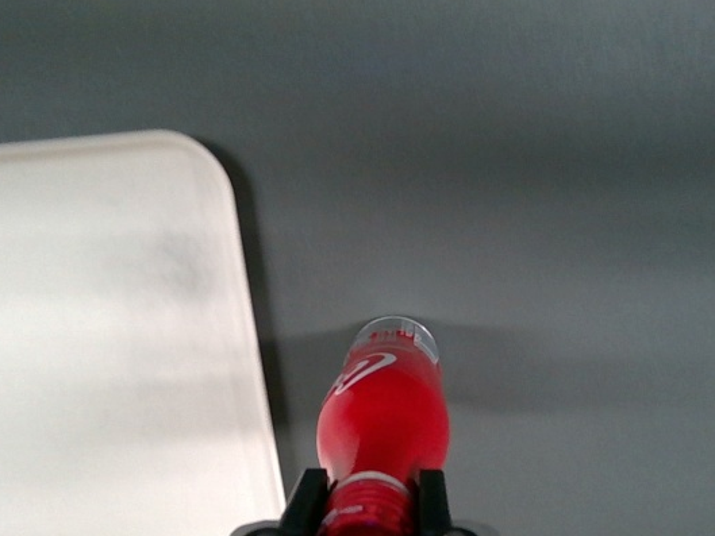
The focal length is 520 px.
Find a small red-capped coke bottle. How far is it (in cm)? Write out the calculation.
Location: (384, 417)
Edges: (320, 461), (443, 463)
Span in the image = √((443 - 320)² + (463 - 461)²) = 123 px
Actual span ≈ 4.3 cm
Depth = focal length × actual span / span in the image = 520 × 4.3 / 123 = 18.2 cm
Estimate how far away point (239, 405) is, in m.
0.309
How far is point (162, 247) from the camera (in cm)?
28.4
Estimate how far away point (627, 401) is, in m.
0.317
